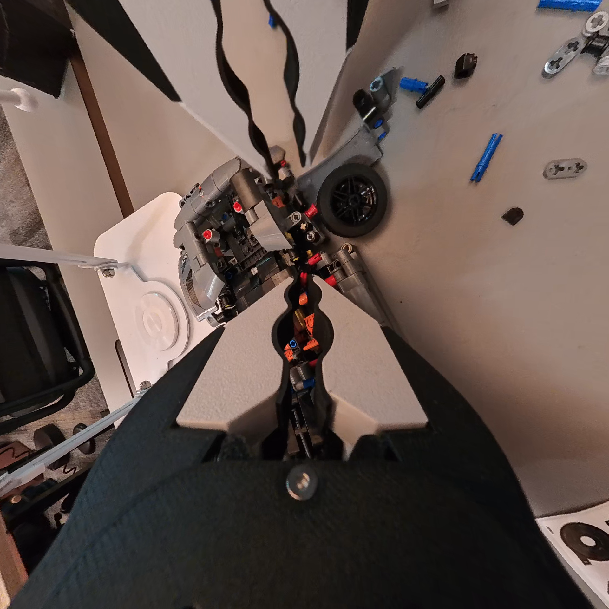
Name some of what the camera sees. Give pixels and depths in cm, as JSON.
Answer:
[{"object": "pale table", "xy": [461, 313], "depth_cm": 16.2}, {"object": "printed sheet", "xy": [580, 543], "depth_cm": 15.5}, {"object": "grey lego car", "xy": [230, 244], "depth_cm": 18.6}, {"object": "white plate", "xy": [132, 263], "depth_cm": 27.6}]

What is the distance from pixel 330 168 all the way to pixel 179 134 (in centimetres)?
14.9

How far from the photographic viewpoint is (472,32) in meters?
0.137

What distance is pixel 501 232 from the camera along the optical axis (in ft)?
0.481

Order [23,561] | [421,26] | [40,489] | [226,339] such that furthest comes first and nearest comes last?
[40,489]
[23,561]
[421,26]
[226,339]

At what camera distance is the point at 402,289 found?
174 mm

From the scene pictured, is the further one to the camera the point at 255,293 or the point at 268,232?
the point at 255,293

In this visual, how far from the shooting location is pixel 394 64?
15.4 centimetres

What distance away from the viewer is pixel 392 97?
157 mm

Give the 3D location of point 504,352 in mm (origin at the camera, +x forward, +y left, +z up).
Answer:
(156, -122, -29)

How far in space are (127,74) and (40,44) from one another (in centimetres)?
9.8

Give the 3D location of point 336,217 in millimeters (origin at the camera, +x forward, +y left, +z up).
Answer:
(156, -19, 53)

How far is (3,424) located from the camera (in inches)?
31.73

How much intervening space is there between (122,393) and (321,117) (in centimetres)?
38.4

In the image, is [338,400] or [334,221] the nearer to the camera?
[338,400]

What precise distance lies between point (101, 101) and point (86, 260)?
0.546 ft

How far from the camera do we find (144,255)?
26.6cm

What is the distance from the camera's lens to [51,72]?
26.6 cm
